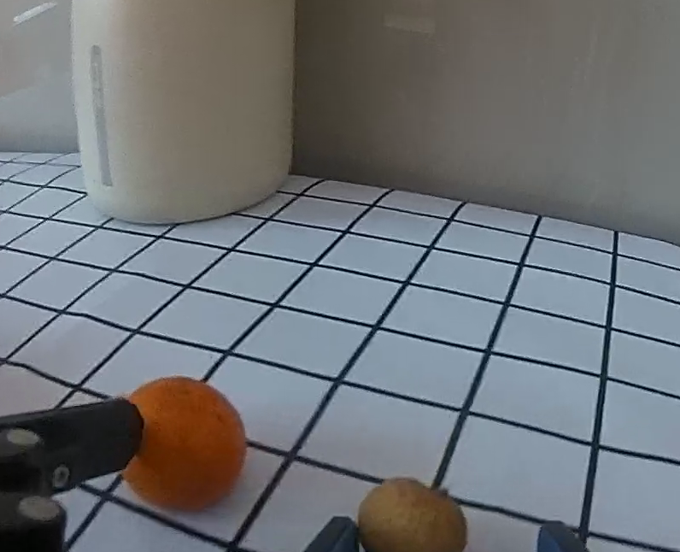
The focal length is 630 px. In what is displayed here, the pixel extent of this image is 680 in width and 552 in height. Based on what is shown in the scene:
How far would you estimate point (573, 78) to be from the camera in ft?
1.129

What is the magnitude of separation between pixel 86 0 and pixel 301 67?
0.151m

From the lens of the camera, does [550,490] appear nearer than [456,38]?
Yes

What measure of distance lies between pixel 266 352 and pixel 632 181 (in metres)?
0.245

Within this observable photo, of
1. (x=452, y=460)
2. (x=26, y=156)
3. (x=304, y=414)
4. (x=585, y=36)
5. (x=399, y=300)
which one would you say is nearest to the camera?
(x=452, y=460)

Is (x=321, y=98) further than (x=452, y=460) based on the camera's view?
Yes

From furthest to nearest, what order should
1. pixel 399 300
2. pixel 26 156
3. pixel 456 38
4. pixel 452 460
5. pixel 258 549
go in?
pixel 26 156 > pixel 456 38 > pixel 399 300 > pixel 452 460 > pixel 258 549

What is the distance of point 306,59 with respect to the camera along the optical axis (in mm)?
405

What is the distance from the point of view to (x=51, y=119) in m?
0.516

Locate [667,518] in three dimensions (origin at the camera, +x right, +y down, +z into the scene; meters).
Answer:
(0.101, 0.073, 0.168)

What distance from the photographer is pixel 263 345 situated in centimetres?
25.4

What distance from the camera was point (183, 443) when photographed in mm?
166

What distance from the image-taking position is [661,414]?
0.696ft

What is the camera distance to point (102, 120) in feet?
1.086

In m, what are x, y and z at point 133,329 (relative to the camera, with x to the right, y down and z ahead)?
(-0.090, 0.020, 0.267)

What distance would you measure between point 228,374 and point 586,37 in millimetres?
269

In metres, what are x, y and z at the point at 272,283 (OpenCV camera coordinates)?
(-0.031, 0.003, 0.298)

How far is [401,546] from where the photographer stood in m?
0.139

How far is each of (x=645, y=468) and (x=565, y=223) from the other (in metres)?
0.204

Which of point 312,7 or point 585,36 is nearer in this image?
point 585,36

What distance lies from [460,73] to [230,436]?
278 millimetres

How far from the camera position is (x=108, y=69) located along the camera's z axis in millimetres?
315

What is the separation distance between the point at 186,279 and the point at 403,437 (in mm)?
146
